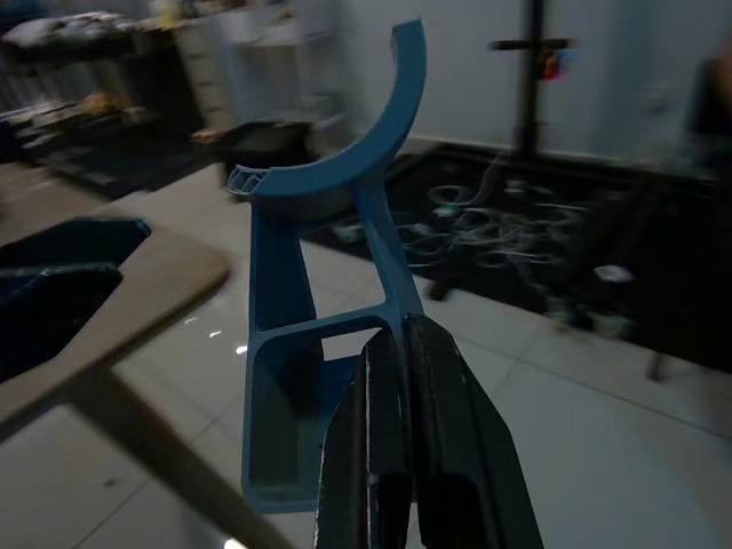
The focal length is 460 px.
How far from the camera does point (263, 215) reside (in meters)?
0.134

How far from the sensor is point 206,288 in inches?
14.48

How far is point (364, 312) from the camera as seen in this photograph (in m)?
0.106

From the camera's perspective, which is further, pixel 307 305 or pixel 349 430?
pixel 307 305

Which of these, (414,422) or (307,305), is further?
(307,305)

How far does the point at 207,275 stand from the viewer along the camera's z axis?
37.2cm

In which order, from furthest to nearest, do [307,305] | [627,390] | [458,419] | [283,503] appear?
1. [627,390]
2. [307,305]
3. [283,503]
4. [458,419]

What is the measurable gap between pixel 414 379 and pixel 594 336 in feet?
3.626

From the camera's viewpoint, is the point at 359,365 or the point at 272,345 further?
the point at 272,345

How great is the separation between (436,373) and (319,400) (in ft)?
0.180

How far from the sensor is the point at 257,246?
0.132 meters

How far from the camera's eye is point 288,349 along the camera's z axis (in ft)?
0.396

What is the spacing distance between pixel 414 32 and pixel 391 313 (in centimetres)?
8.0

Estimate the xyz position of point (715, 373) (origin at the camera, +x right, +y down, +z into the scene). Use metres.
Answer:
(0.708, 0.218, 0.934)

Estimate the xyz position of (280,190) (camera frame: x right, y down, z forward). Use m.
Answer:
(-0.021, -0.019, 0.119)

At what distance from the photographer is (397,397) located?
2.97 inches

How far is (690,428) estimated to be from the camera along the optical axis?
0.866 metres

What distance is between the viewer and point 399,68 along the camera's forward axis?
126 mm

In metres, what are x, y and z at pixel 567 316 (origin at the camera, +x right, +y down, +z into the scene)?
(0.472, 0.118, 1.077)

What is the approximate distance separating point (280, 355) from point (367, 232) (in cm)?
3.8

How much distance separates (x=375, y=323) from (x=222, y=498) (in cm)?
56.1

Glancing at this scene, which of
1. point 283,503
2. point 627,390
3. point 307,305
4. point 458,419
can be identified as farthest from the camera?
point 627,390
